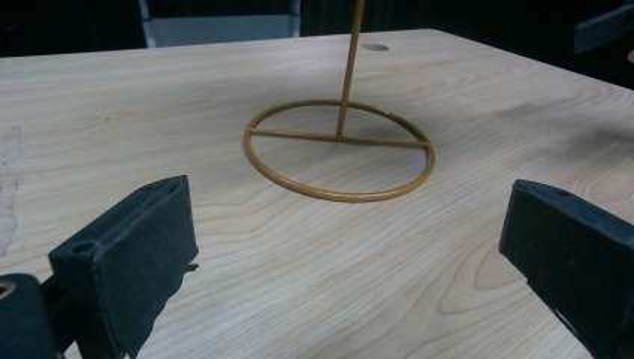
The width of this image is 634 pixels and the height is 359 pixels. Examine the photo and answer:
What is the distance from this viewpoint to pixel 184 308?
14.7cm

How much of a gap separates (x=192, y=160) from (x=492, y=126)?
294 millimetres

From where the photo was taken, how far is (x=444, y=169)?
0.259m

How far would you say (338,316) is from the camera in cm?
15.1

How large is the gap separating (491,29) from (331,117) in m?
1.339

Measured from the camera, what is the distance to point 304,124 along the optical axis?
300 millimetres

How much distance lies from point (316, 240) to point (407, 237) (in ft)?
0.182

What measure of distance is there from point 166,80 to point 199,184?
20.3 cm

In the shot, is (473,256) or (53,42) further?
(53,42)

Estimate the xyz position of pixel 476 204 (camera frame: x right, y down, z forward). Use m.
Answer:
(0.112, 0.017, 0.227)

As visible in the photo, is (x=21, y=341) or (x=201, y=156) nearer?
(x=21, y=341)

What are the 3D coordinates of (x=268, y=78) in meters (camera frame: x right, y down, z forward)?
(-0.059, -0.122, 0.390)

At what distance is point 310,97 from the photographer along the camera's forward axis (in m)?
0.352

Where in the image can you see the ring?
[340,150]

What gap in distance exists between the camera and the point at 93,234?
61 mm

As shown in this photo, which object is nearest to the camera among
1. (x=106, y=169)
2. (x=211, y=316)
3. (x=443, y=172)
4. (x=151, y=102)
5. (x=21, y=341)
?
(x=21, y=341)

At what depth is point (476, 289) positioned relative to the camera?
16.9cm

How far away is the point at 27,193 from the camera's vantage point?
0.198 meters
